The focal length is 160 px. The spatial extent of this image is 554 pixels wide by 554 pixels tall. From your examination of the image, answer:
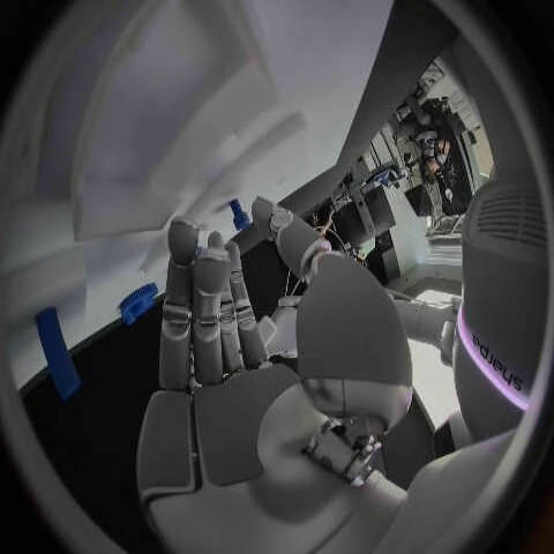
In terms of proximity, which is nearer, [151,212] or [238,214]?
[151,212]

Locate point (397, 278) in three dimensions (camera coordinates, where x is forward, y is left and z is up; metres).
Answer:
(2.811, -2.784, -0.040)

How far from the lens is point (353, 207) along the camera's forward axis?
1160mm

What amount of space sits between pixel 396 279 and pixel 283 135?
3.874 metres

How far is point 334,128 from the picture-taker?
0.102 metres

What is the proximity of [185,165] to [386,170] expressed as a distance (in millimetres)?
1431

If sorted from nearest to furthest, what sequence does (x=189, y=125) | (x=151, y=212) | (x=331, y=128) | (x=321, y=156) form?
1. (x=189, y=125)
2. (x=151, y=212)
3. (x=331, y=128)
4. (x=321, y=156)

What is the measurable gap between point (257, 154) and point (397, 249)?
3.749 m

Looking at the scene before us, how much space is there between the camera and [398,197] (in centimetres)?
236.8

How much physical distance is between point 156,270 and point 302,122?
0.629ft

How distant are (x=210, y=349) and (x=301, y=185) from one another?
8.43 inches

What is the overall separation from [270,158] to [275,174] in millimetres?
31

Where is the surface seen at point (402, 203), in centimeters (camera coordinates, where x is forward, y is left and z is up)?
(236.5, -261.7, 118.1)

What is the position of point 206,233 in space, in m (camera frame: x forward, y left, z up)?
(0.161, 0.074, 0.038)

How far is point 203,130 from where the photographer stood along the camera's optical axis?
0.163 ft

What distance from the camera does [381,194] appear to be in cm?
103.5

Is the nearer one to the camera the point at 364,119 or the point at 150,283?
the point at 364,119

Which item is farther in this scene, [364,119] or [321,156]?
[321,156]

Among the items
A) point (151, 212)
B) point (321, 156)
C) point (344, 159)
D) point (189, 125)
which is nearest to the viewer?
point (189, 125)

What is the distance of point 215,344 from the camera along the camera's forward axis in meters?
0.083

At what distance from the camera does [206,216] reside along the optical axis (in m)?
0.121

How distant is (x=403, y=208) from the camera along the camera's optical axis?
2381mm

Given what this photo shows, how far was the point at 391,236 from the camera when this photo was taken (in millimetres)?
2665
